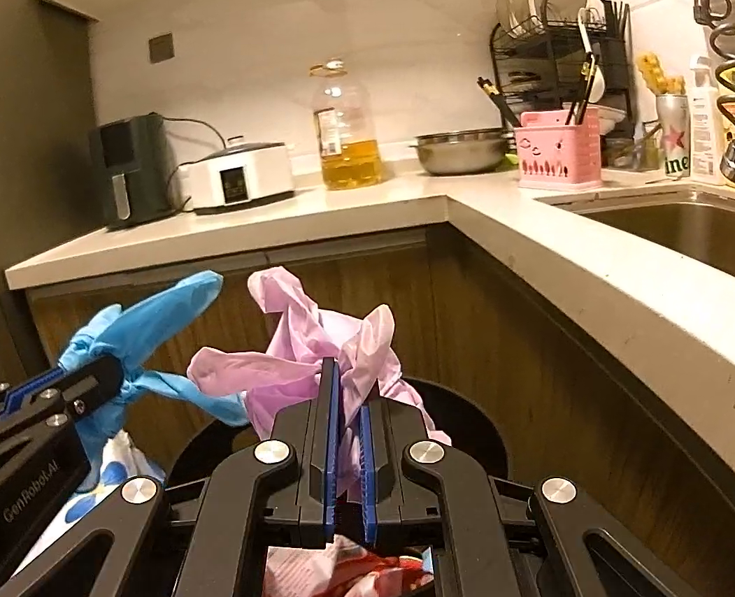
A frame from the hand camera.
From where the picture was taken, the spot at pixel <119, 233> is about 91.9 cm away.
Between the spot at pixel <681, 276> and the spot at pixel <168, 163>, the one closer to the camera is the spot at pixel <681, 276>.
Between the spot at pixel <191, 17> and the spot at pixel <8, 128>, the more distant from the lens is the spot at pixel <191, 17>.
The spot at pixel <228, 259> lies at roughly 75.5 cm from the camera.
